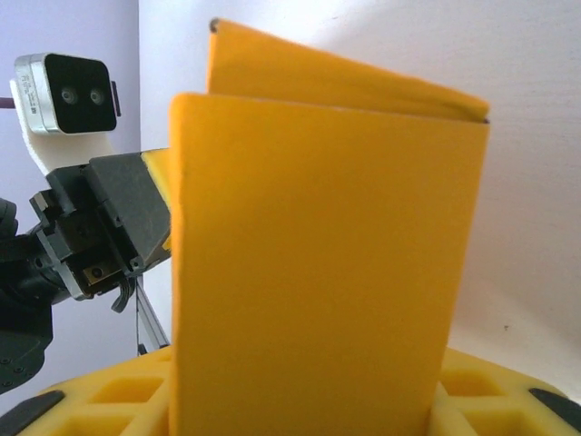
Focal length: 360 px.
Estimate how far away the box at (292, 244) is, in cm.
5.5
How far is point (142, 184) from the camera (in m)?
0.161
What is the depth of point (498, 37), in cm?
10.8
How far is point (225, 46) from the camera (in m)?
0.049
